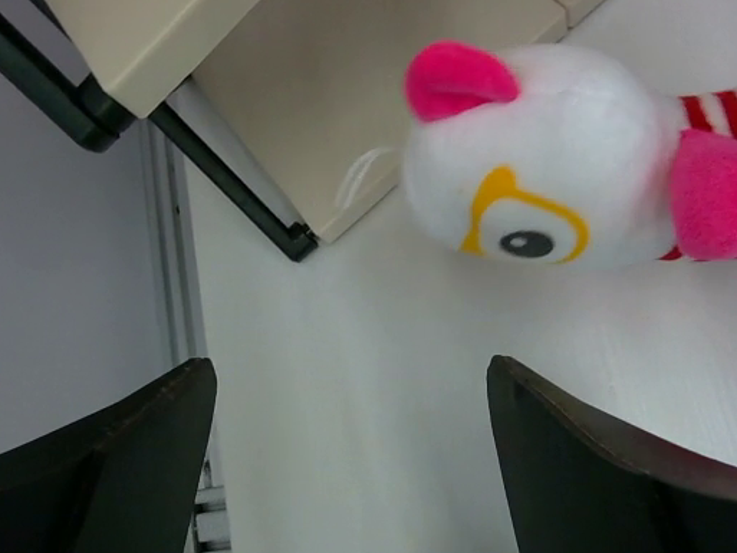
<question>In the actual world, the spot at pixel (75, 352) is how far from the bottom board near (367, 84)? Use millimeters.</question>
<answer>304 millimeters</answer>
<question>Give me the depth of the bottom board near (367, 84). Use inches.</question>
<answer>16.7 inches</answer>
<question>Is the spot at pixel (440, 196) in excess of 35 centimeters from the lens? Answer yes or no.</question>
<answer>No</answer>
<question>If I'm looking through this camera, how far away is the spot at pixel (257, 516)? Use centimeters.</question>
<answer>40.6 centimeters</answer>
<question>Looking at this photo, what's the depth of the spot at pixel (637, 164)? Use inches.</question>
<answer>7.4 inches</answer>
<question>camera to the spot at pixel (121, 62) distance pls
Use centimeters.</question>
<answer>22.1 centimeters</answer>
